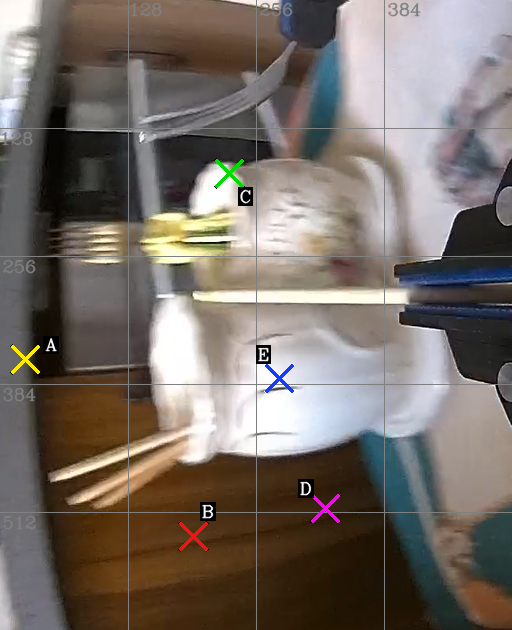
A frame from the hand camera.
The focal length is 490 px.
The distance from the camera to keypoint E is 22.0 centimeters.
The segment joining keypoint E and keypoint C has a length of 11.9 centimeters.
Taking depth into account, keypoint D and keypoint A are 33.5 centimeters apart.
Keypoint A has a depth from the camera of 44.0 centimeters.
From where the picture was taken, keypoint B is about 42.2 centimeters away.
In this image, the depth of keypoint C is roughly 26.4 centimeters.
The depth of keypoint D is 47.3 centimeters.
